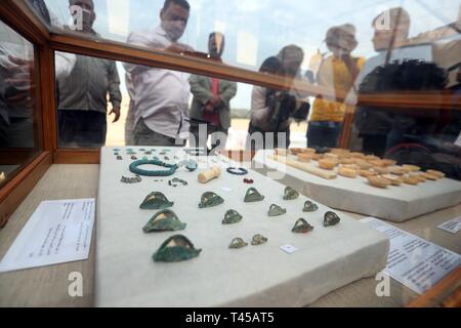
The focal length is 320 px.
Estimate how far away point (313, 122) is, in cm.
248.6
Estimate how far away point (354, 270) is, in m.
0.945
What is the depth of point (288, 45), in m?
2.288
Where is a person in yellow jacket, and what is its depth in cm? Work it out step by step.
Pixel: (338, 83)
Endpoints: (321, 147), (348, 24)
Apparent span = sqrt((348 - 321)^2 + (147 - 24)^2) = 126 px
True span: about 95.0 cm
Depth = focal length * true span / apparent span = 320 * 95.0 / 126 = 241.3 cm
